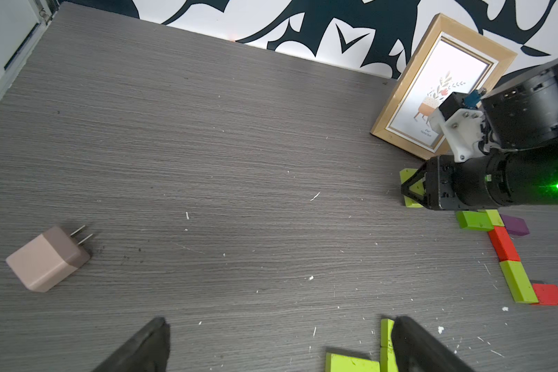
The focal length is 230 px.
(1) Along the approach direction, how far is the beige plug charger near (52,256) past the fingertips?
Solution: 111 mm
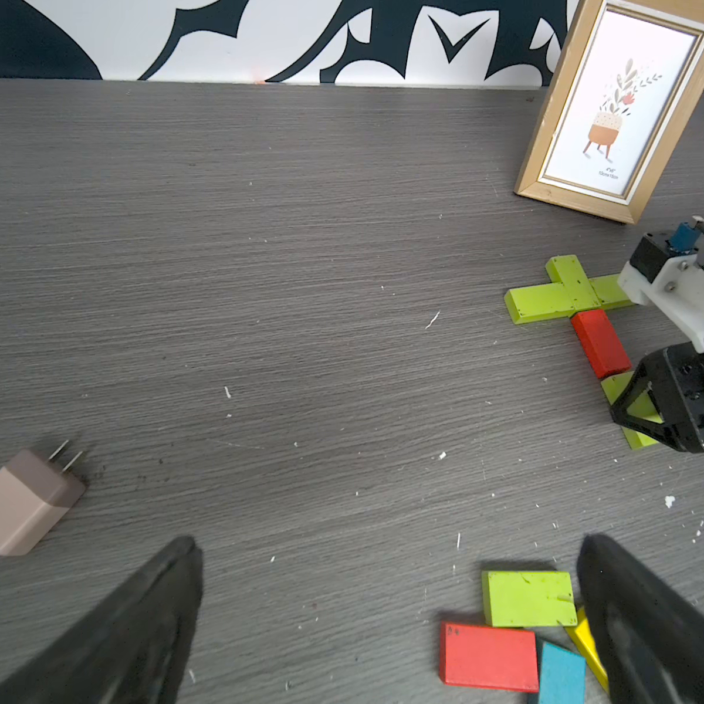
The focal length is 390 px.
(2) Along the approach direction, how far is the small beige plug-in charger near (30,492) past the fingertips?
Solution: 115 mm
